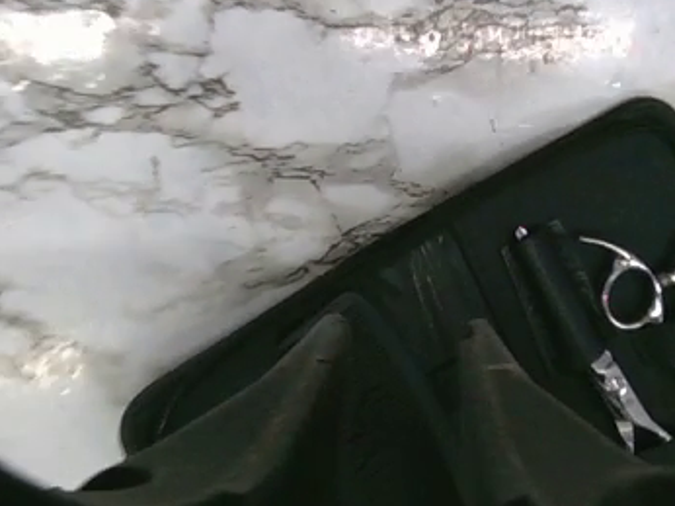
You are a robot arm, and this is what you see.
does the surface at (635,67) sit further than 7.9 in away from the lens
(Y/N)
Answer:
Y
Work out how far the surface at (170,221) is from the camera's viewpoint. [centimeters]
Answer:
24.2 cm
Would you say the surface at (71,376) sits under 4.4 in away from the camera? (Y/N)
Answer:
N
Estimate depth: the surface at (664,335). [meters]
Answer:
0.270 m
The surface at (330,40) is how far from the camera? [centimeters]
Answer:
23.8 cm
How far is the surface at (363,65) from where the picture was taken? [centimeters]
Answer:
24.1 cm
